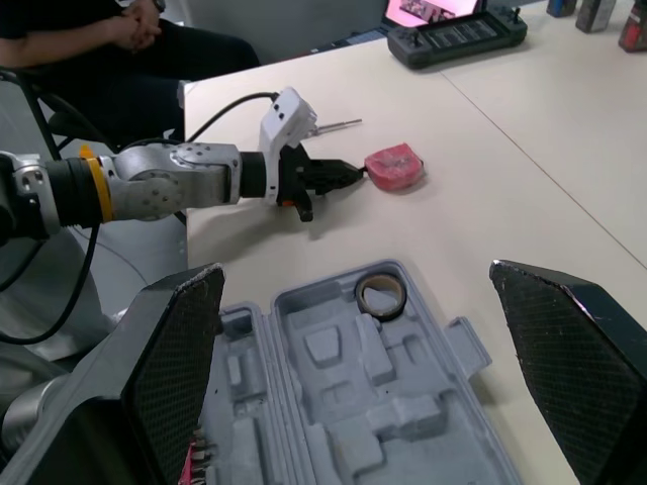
Question: Does the black tape roll stretch wider than 10 centimeters? Answer yes or no.
Answer: no

Question: Work out how far the black tape roll is from the camera's viewpoint.
Answer: approx. 34.7 centimeters

